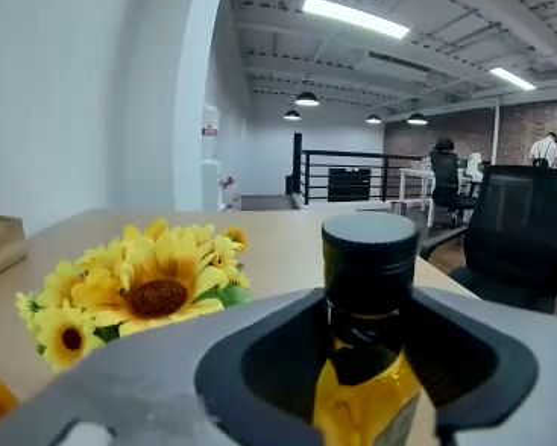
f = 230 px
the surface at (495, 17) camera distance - 100 centimeters
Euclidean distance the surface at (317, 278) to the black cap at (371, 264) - 37 centimeters
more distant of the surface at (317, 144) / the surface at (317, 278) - The surface at (317, 144)
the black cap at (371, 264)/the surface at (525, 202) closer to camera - The black cap at (371, 264)
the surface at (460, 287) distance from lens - 33 centimeters
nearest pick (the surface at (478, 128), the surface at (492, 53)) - The surface at (492, 53)
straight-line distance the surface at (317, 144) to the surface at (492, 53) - 395 centimeters
